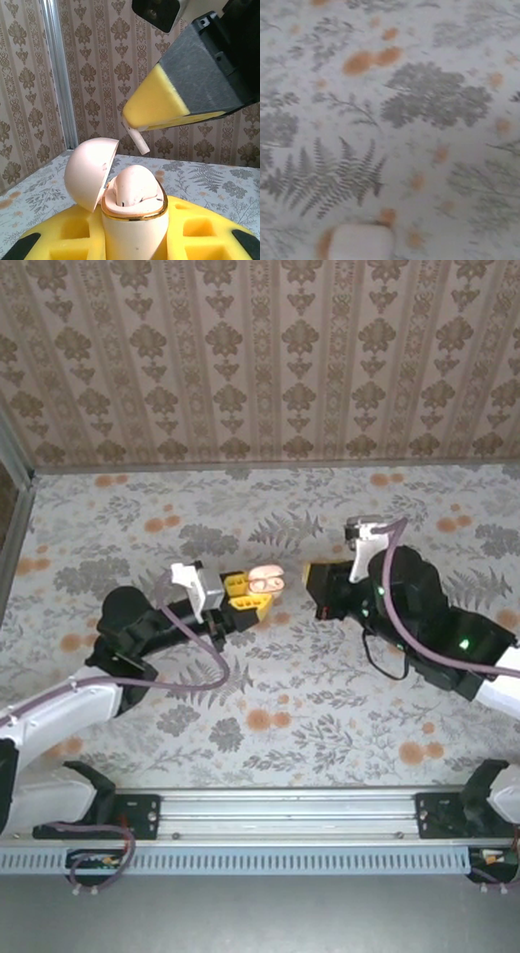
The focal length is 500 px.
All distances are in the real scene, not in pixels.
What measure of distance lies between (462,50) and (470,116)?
0.310 ft

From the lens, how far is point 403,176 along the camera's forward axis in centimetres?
48.6

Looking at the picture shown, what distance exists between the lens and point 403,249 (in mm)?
440

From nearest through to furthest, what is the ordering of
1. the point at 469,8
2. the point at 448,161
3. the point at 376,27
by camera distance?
1. the point at 448,161
2. the point at 469,8
3. the point at 376,27

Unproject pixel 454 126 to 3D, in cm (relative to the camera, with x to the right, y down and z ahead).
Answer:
(6.2, -0.3, 49.6)

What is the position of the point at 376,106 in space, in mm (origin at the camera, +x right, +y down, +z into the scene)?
(-16, -26, 556)

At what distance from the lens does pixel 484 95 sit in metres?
0.505

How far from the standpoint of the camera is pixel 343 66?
621 millimetres

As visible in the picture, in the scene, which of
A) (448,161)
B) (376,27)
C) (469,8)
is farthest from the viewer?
(376,27)

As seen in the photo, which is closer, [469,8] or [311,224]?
[311,224]

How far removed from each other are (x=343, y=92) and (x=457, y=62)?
13.8cm

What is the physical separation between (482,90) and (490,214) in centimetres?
13.8

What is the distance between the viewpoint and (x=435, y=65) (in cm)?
55.6

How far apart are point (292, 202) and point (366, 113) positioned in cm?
12.6

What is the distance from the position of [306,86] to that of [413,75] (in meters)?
0.149

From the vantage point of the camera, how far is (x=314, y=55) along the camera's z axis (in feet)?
2.167

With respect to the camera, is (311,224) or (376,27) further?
(376,27)

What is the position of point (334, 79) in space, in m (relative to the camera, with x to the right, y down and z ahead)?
(-0.069, -0.062, 0.615)

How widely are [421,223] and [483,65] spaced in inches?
7.20

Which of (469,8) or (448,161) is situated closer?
(448,161)

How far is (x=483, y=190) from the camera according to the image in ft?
1.453

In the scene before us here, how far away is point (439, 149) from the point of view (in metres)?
0.488

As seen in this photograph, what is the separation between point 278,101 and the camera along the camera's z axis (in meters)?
0.634
